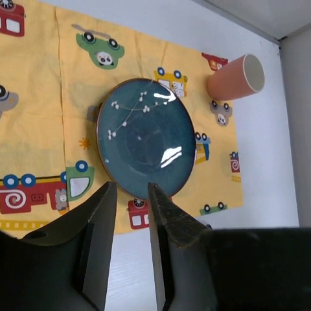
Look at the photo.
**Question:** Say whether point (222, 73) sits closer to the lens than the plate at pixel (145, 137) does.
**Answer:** No

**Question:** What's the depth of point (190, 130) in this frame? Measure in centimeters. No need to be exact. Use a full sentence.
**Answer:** The estimated depth of point (190, 130) from the camera is 50 centimeters.

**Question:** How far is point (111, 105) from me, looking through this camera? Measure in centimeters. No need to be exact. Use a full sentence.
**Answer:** Point (111, 105) is at a depth of 40 centimeters.

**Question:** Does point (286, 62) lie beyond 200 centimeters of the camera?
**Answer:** No

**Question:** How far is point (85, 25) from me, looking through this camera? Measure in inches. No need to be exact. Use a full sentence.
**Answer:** From the viewpoint of this photo, point (85, 25) is 16 inches away.

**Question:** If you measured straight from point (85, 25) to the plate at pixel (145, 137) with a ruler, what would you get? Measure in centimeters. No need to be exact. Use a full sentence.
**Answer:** In the real scene, point (85, 25) and the plate at pixel (145, 137) are separated by 21 centimeters, point to point.

